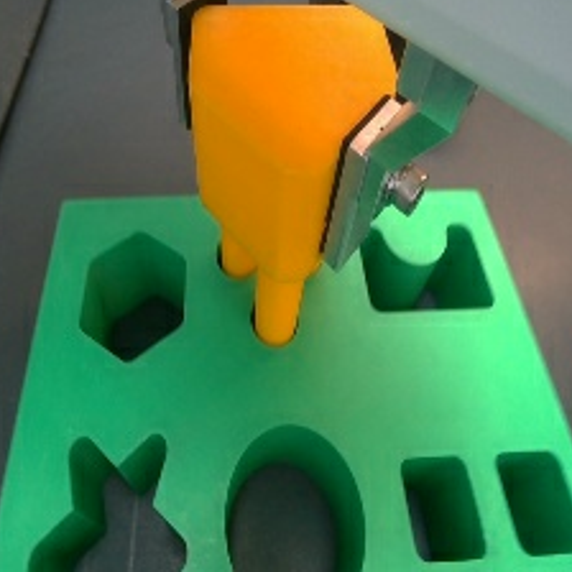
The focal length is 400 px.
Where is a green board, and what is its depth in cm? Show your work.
Pixel: (414, 376)
Edge pixels: (26, 381), (550, 381)
Size in the image = 550 − 26 = 524 px
Real size ≈ 22.9 cm
Depth = focal length × real size ÷ size in the image = 400 × 22.9 ÷ 524 = 17.5 cm
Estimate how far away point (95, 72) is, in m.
0.337
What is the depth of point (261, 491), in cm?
19.8
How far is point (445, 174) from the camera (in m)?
0.296
